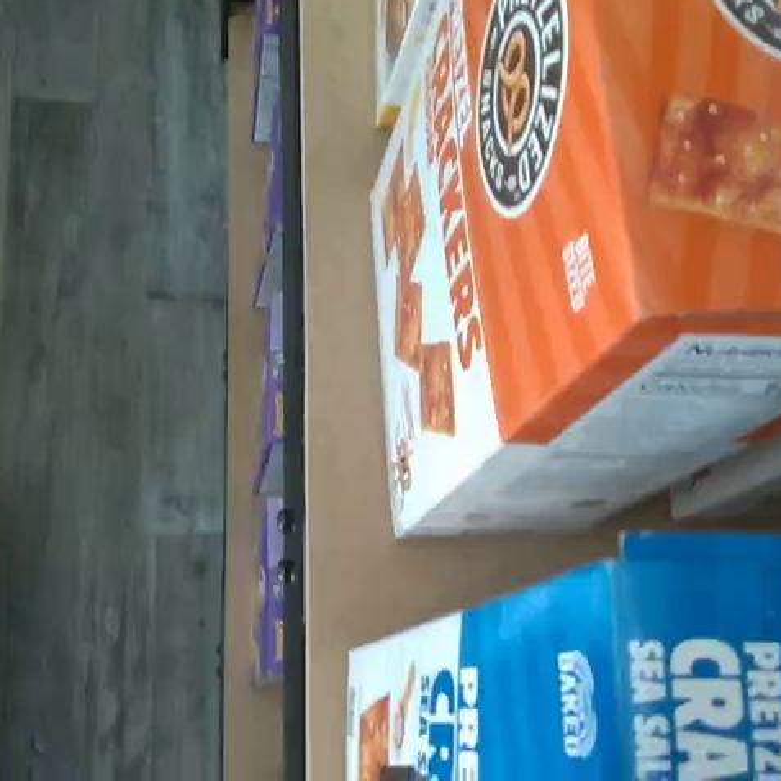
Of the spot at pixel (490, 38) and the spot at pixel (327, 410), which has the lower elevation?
The spot at pixel (327, 410).
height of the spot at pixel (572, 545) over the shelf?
0.0 centimeters.
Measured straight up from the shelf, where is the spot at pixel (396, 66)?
4.1 centimeters.
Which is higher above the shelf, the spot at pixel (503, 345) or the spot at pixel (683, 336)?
The spot at pixel (683, 336).
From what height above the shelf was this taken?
34.9 centimeters.
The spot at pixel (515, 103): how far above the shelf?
17.0 centimeters.
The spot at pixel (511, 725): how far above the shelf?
16.4 centimeters.
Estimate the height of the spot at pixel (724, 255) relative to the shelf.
20.9 centimeters.
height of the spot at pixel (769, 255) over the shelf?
20.9 centimeters.
